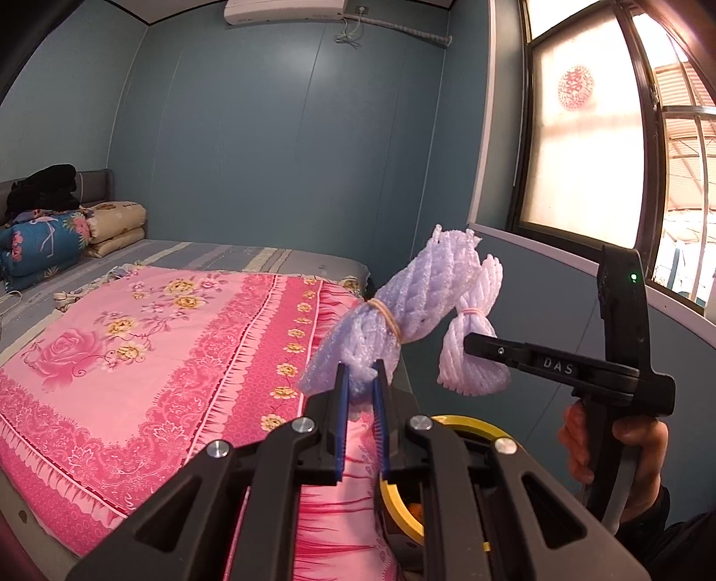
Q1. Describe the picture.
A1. A gripper holds a banded bundle of pale purple foam netting beside a bed in a blue-walled room, while a hand holds a second black gripper at the right.

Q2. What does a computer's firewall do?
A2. It filters network traffic to block unwanted connections.

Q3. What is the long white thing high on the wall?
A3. an air conditioner

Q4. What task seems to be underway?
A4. handling bundled foam netting over a bin

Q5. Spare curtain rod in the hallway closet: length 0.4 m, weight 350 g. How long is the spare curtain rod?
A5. 0.4 m

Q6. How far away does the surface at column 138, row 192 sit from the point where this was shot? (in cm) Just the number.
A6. 158.7

